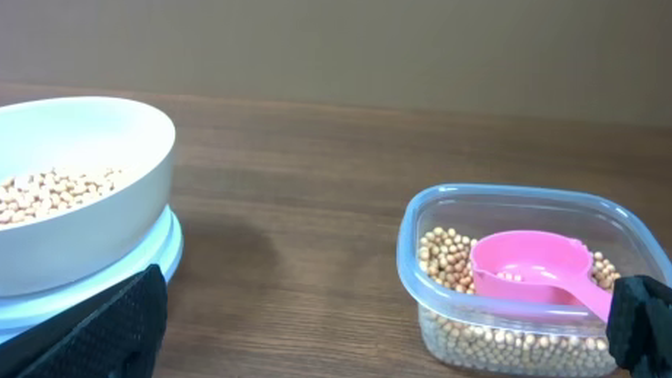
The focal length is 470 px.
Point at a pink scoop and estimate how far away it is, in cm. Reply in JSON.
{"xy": [532, 264], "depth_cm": 32.2}
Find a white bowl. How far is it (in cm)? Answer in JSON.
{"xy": [82, 132], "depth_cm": 36.7}
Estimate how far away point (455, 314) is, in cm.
24.3
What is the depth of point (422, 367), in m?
0.288
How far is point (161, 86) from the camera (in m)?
0.640
